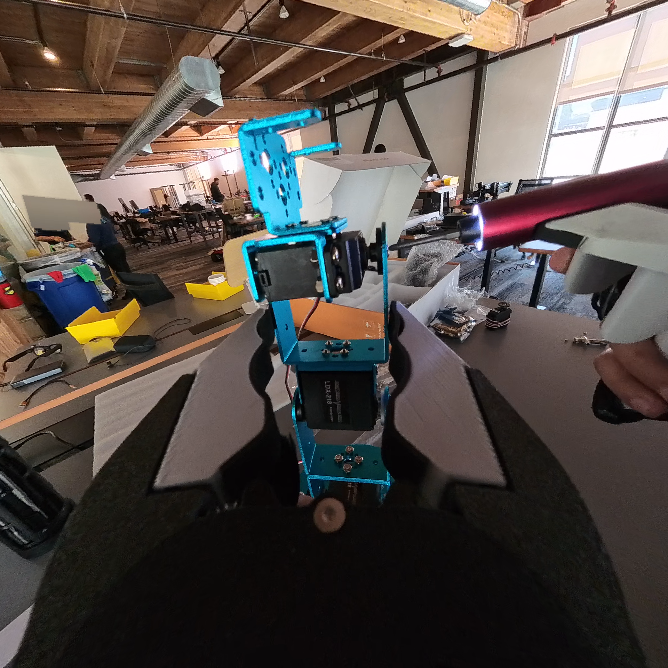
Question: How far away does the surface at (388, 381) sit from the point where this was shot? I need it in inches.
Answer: 18 in

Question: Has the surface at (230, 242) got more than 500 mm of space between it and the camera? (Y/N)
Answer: Y

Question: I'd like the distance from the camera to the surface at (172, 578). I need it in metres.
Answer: 0.04 m

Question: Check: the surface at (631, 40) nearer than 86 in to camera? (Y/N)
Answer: N

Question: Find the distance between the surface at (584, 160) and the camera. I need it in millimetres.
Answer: 4643 mm

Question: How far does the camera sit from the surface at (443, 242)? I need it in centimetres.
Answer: 70 cm

